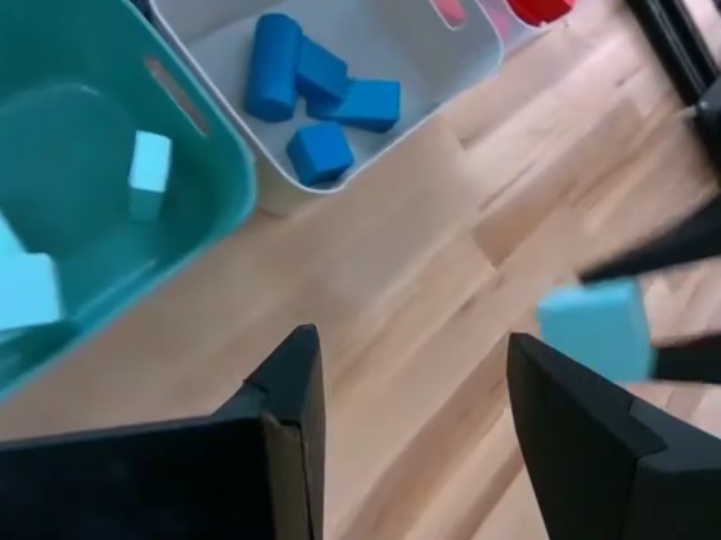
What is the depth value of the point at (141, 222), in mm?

Maybe 301mm.

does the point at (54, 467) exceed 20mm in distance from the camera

Yes

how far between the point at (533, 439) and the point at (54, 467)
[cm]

They're about 7.4cm apart.

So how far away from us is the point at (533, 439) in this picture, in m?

Depth: 0.087m.

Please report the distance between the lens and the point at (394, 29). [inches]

It's about 15.2in away.

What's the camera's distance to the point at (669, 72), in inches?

Somewhere near 22.1in.

